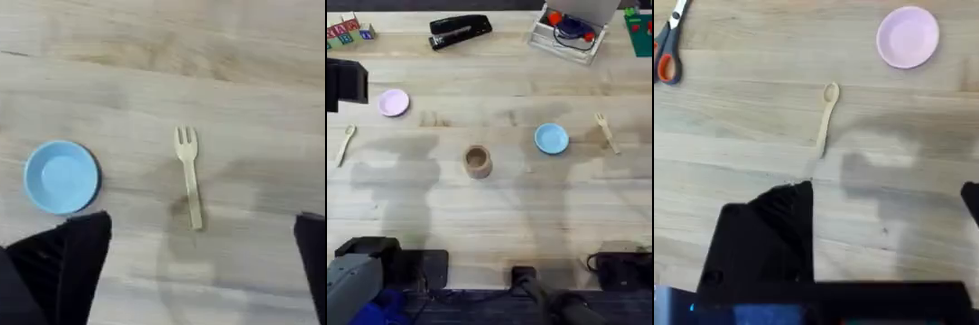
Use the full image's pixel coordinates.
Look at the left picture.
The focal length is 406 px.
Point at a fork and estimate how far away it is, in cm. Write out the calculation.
Position in the image: (187, 176)
Endpoints: (184, 127), (195, 230)
Span in pixels = sqrt((195 - 184)^2 + (230 - 127)^2) = 104 px
True span ≈ 11.3 cm
Distance = focal length * true span / span in pixels = 406 * 11.3 / 104 = 44.1 cm
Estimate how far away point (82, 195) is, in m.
0.435
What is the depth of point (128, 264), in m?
0.445
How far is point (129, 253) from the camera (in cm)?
44.4
